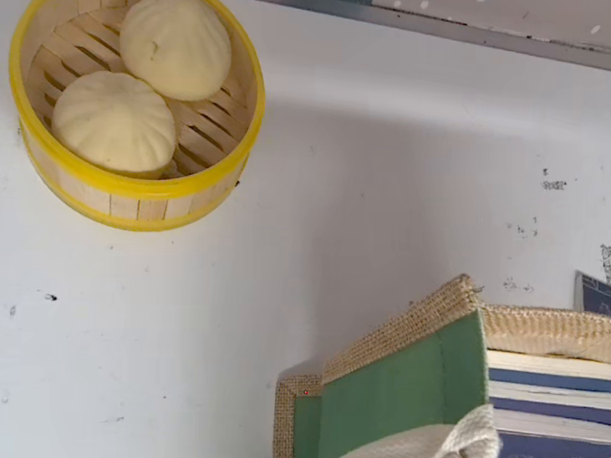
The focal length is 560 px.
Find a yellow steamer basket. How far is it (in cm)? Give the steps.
Location: (33, 30)
Edges: (18, 121), (260, 70)
Apparent size = sqrt((260 - 18)^2 + (121 - 70)^2) = 247 px
True size: about 16.3 cm
Distance from the camera = focal length * true size / apparent size = 560 * 16.3 / 247 = 37.0 cm
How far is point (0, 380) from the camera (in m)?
0.350
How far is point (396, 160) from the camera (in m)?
0.502
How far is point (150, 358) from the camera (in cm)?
38.4
